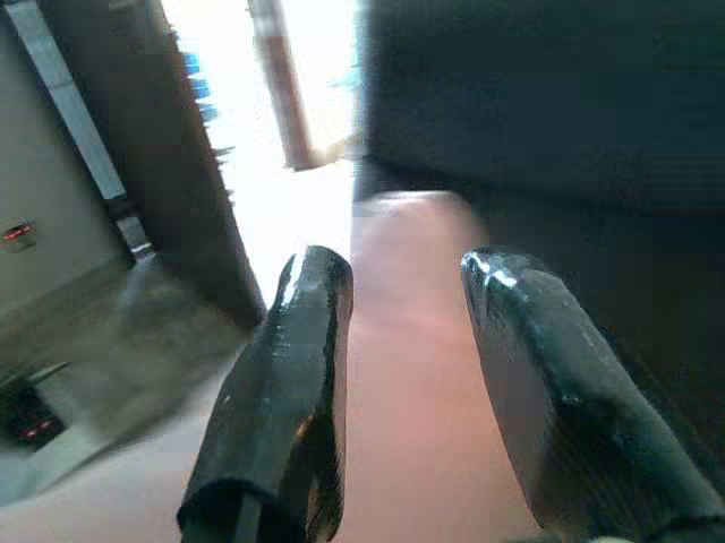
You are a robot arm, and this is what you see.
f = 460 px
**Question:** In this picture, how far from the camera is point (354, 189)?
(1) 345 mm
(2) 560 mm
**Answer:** (2) 560 mm

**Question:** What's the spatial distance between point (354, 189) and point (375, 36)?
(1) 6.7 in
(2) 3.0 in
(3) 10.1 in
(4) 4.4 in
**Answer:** (1) 6.7 in

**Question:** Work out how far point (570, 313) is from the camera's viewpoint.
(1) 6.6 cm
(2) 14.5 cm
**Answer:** (1) 6.6 cm

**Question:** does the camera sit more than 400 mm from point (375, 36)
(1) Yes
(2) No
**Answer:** (1) Yes

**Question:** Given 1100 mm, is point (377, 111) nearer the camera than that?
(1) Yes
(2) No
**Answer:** (1) Yes

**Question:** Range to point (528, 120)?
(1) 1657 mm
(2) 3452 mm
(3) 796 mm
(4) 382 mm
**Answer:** (4) 382 mm

